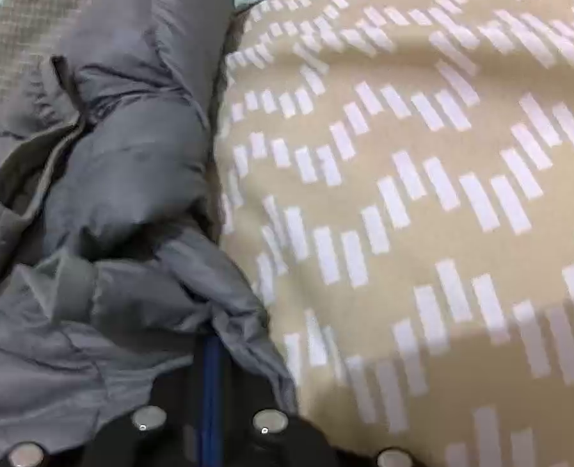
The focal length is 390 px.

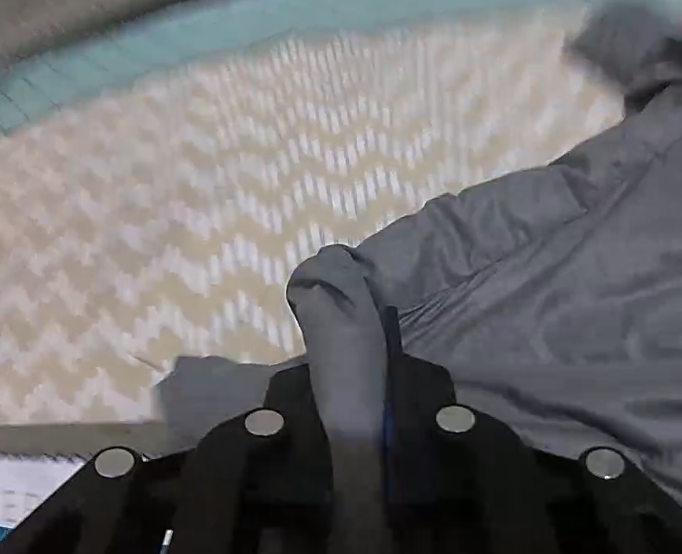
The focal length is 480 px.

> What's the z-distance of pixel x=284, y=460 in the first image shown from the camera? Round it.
7 centimeters
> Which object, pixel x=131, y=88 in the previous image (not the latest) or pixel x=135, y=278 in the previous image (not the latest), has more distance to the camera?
pixel x=131, y=88 in the previous image (not the latest)
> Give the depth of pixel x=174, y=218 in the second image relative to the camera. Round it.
26 centimeters
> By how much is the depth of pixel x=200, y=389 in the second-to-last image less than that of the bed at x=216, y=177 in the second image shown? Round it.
18 centimeters
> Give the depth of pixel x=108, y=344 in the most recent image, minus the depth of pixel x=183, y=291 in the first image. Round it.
10 centimeters
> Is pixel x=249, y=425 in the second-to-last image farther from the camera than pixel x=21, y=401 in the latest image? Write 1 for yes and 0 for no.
0
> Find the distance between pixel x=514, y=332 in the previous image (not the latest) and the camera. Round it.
7 centimeters
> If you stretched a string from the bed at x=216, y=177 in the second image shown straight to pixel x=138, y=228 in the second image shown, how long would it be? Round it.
5 centimeters
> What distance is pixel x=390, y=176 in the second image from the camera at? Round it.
25 centimeters
